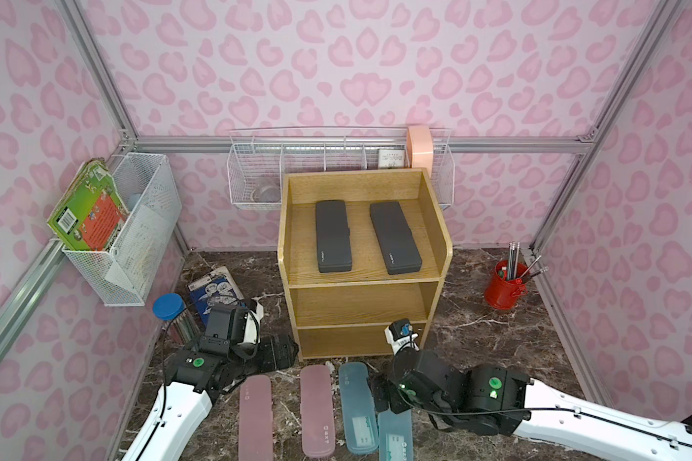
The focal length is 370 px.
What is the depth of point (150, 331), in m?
1.08
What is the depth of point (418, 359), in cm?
49.7
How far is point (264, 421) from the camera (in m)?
0.86
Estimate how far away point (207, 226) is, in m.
1.21
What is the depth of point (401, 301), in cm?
88.3
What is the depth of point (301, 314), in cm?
86.4
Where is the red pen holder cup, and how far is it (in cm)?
(505, 285), 102.7 cm
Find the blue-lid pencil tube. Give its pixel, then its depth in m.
(180, 327), 0.875 m
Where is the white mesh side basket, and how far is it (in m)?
(123, 274), 0.736 m
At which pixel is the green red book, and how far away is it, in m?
(89, 213), 0.733 m
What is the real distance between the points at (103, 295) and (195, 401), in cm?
45.1
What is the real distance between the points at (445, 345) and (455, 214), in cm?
43.1
